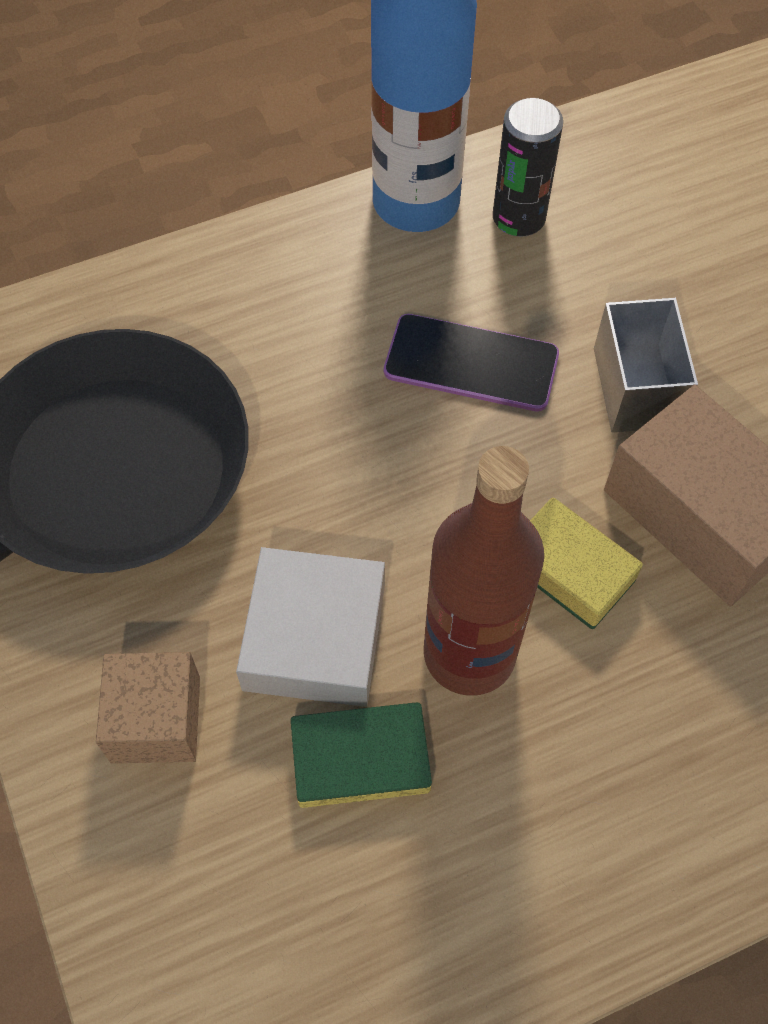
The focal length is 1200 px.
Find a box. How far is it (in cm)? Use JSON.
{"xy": [148, 708], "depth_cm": 89.6}
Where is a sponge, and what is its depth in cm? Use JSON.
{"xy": [360, 755], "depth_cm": 91.4}
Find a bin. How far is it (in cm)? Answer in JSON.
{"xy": [642, 359], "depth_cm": 110.9}
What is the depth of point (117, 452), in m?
1.060
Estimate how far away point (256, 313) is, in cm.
113.6
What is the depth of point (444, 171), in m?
1.118
